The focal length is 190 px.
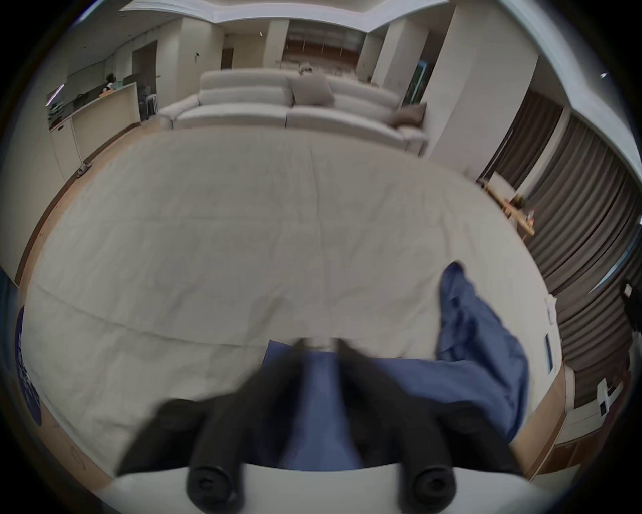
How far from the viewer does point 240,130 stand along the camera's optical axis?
60.7 cm

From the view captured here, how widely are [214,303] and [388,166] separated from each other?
659 mm

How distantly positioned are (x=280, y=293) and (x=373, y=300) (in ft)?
0.448

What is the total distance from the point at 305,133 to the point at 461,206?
26.32 inches

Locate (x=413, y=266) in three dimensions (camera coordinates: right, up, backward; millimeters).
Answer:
(172, -17, -328)

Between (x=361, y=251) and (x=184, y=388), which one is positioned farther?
(x=361, y=251)

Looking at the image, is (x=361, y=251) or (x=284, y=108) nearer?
(x=361, y=251)

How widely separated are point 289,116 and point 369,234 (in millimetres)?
1595

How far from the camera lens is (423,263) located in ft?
1.118

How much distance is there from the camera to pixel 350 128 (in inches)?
56.26

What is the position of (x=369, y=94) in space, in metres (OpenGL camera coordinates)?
(0.552, 1.850, -1.576)

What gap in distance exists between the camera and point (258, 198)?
35.6cm

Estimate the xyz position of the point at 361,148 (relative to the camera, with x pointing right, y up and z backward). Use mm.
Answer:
(162, 434, -665)

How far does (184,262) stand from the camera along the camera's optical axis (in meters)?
0.244

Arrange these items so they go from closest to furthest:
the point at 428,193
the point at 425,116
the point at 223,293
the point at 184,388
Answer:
the point at 184,388 < the point at 223,293 < the point at 428,193 < the point at 425,116

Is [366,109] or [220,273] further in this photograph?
[366,109]

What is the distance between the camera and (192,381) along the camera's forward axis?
15.8 centimetres

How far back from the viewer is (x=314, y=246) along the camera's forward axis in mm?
311

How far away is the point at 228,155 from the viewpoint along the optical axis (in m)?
0.452

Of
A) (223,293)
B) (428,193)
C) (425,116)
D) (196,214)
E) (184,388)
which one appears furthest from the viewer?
(425,116)

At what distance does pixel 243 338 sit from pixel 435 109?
7.294 feet

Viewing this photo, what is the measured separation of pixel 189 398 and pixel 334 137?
2.911 ft

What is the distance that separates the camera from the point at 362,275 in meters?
0.295
